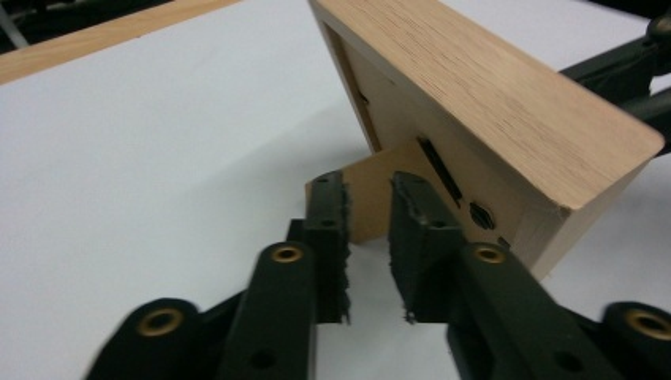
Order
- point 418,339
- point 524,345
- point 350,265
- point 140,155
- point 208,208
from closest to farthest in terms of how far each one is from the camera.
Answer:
point 524,345
point 418,339
point 350,265
point 208,208
point 140,155

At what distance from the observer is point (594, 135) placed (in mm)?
77

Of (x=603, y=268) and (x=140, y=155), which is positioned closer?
(x=603, y=268)

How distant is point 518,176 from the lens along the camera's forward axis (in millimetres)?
73

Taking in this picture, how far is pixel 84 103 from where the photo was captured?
0.26 metres

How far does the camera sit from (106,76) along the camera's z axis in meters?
0.28

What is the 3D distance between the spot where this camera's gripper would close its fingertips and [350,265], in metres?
0.07

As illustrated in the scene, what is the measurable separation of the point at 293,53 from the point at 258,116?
3.64 inches

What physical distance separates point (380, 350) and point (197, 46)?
29.8 centimetres

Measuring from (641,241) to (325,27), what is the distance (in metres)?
0.21

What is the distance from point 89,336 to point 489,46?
195mm

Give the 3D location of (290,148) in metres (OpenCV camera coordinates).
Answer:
(-0.031, -0.029, 0.235)

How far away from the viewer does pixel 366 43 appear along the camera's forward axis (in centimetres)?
10.4

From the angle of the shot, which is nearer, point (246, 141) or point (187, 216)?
point (187, 216)

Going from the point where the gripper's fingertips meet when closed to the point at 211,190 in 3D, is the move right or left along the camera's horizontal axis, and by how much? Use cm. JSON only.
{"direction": "left", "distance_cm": 8.5}

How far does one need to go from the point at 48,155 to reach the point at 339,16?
0.22 meters

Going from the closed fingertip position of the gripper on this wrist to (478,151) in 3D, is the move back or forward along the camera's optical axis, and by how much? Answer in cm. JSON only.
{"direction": "back", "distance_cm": 3.4}

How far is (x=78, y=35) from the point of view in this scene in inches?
14.05

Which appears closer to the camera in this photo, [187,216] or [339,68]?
[339,68]

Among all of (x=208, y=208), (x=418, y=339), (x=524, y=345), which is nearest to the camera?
(x=524, y=345)

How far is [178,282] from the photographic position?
17.2cm

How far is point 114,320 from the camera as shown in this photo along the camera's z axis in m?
0.16

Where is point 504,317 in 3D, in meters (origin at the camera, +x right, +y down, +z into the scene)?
(0.023, 0.017, 0.046)

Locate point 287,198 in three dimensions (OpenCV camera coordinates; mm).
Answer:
(-29, 5, 207)

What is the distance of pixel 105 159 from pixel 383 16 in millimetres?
204

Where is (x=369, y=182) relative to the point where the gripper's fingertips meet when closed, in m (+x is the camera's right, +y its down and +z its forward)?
(0.005, -0.011, 0.038)

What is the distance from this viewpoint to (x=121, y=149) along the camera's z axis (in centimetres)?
22.8
